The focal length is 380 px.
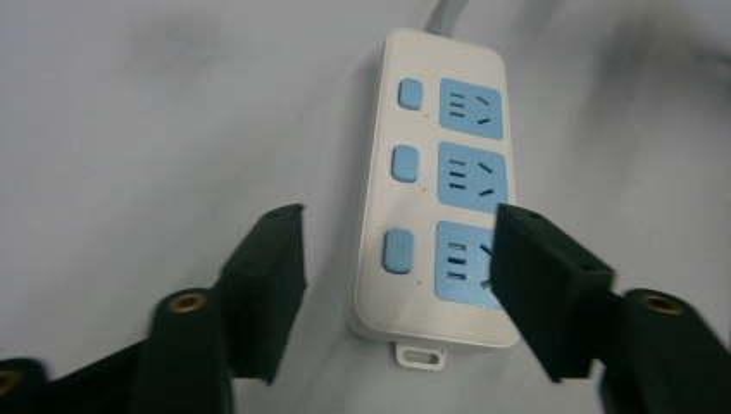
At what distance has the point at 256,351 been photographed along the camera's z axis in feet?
0.228

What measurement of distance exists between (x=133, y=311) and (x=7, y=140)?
106 millimetres

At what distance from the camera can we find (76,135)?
0.182 meters

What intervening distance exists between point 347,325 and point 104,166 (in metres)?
0.138

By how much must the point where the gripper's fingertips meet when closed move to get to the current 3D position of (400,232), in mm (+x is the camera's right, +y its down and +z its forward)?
(5, 3, 43)

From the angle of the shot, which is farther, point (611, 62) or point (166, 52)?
point (611, 62)

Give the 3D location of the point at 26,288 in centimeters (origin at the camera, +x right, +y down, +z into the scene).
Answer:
(-13.8, 3.3, 15.1)

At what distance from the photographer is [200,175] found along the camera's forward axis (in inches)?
7.26

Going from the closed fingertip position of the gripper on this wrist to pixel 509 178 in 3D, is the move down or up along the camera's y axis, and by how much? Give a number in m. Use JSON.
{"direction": "up", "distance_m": 0.021}

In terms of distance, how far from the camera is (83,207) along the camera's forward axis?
0.552ft

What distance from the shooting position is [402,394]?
15.9 cm

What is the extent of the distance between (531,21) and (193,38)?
9.42 inches

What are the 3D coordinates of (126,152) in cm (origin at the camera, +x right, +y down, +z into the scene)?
(-11.7, -2.7, 18.3)

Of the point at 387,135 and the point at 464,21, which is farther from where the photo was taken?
the point at 464,21

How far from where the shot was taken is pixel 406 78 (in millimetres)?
192

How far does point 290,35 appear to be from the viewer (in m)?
0.234

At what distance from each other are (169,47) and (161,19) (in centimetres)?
2.3

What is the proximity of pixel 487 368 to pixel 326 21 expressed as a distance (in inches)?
8.82

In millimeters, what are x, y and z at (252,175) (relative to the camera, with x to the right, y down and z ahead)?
(-57, -16, 189)

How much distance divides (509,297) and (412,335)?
60 mm

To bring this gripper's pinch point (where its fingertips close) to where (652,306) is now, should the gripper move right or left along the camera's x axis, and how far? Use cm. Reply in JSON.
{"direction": "right", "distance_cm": 4.1}

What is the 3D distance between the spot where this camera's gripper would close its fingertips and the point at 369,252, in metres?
0.041

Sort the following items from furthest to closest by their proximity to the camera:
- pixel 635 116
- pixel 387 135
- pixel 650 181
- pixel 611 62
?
pixel 611 62 → pixel 635 116 → pixel 650 181 → pixel 387 135

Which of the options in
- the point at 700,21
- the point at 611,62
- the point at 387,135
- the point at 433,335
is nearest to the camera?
the point at 433,335

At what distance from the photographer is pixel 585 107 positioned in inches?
9.95

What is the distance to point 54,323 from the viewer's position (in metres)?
0.148

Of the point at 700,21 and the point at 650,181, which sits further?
the point at 700,21
